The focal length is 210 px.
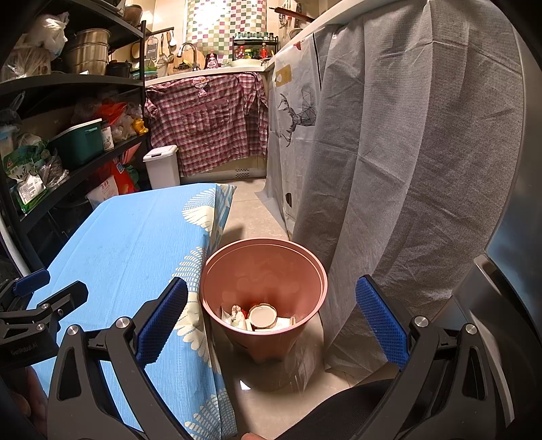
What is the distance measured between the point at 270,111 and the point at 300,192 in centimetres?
68.4

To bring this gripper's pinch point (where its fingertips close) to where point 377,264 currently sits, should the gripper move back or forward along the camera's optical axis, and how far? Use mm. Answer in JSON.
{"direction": "forward", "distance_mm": 140}

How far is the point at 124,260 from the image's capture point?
0.363 m

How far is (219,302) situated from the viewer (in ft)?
1.491

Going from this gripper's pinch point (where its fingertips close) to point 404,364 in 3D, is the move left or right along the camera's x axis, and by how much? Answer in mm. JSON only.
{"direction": "right", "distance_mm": 49}

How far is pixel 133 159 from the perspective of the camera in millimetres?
1130

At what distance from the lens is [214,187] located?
0.676 m

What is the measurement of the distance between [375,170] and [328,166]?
0.458ft

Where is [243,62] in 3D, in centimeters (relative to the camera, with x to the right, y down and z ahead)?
(-19.2, -110.2, 111.7)

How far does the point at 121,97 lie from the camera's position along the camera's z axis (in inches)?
36.75

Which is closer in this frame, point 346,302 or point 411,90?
point 411,90

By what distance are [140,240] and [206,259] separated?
17.6 centimetres

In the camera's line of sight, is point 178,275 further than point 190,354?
Yes

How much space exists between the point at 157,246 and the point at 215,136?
106.7 cm

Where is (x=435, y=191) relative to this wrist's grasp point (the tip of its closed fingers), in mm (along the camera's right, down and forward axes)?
(185, -71, 49)

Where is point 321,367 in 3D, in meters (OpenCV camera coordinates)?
(0.140, 0.400, 0.459)

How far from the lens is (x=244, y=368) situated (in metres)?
0.460

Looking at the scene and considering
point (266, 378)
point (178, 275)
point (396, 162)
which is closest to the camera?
point (396, 162)

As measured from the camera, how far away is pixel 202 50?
4.342 ft

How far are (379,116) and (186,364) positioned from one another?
1.488ft

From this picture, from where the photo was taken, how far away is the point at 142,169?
1.229 meters

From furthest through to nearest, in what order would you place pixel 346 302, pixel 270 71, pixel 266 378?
pixel 270 71, pixel 266 378, pixel 346 302

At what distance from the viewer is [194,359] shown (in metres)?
0.221

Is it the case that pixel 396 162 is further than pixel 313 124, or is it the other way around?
pixel 313 124

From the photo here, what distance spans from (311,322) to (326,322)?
0.088 metres

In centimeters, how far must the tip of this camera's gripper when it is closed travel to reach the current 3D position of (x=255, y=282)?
42.9

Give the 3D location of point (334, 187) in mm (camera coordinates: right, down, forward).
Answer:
(138, -75, 435)
